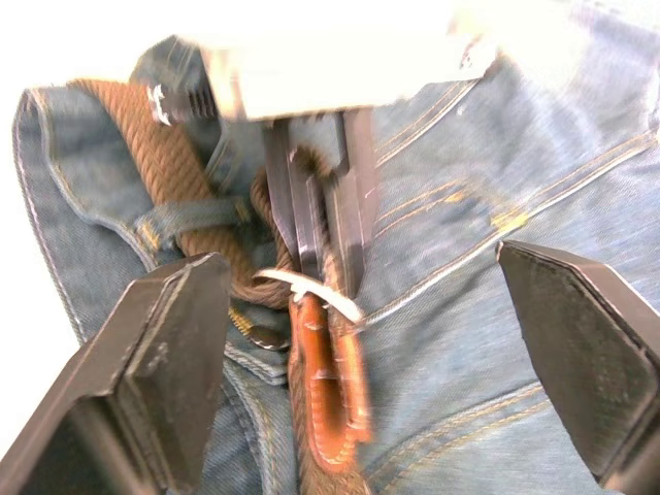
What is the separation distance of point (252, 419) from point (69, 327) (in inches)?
3.97

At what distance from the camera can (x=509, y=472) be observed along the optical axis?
6.14 inches

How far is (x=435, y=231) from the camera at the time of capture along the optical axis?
0.676ft

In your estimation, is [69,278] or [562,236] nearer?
[69,278]

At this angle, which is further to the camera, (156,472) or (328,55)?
(328,55)

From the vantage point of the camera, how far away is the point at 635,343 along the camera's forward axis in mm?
60

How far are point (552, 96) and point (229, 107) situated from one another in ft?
0.839

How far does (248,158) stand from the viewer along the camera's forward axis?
0.192m

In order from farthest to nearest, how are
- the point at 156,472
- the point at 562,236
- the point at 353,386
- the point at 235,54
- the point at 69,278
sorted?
the point at 562,236
the point at 69,278
the point at 353,386
the point at 235,54
the point at 156,472

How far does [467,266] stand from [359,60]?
12.9cm

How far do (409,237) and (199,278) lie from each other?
13.9 cm

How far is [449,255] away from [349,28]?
13.0 cm

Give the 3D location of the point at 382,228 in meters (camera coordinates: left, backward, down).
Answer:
(-0.026, -0.202, -0.008)

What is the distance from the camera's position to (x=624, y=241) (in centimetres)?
22.8

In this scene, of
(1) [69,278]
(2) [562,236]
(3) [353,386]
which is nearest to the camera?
(3) [353,386]

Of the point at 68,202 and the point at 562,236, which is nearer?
the point at 68,202

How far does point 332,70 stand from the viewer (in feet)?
0.327

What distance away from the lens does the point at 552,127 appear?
0.844 feet

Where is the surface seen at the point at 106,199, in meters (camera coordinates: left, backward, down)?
(0.097, -0.175, -0.020)

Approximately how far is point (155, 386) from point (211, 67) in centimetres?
7.2

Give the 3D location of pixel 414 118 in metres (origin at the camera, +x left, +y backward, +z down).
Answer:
(-0.053, -0.250, -0.079)

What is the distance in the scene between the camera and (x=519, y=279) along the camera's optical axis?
0.095 meters

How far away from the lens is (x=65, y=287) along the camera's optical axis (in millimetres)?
164
